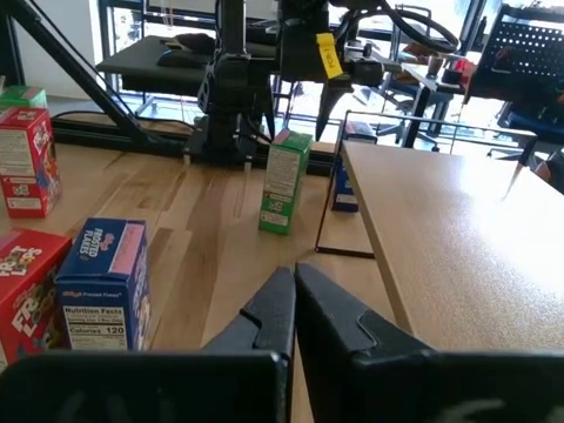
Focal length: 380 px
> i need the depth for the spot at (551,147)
About 262.6 centimeters.
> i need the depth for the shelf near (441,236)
About 26.7 centimeters.
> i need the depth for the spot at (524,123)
About 263.9 centimeters.
